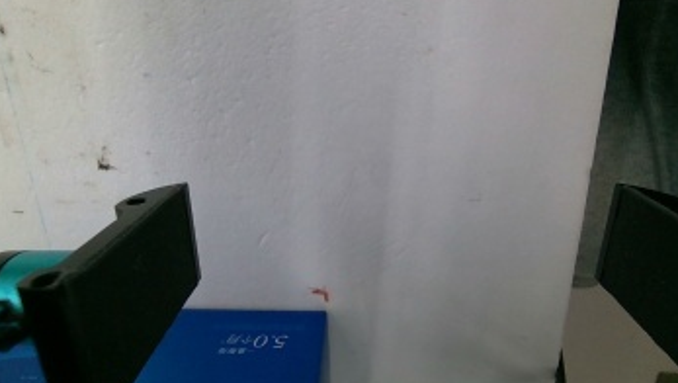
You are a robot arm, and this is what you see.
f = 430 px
> What depth would a depth sensor at the camera report for the blue box at column 229, row 366? [centimetres] Just the number.
20.5
> Depth of the spot at pixel column 479, row 221 from the viewer? [centimetres] Just the number.
22.9
> How far is the white sheet at column 337, row 131 from where the picture was taken? [centimetres] Just the number.
21.7
> From this vantage point, how far off is the spot at pixel column 522, row 268? [centimetres] Just the number.
23.6
> In this image, is the spot at pixel column 563, row 61 over 50 cm away from the camera? Yes or no?
no
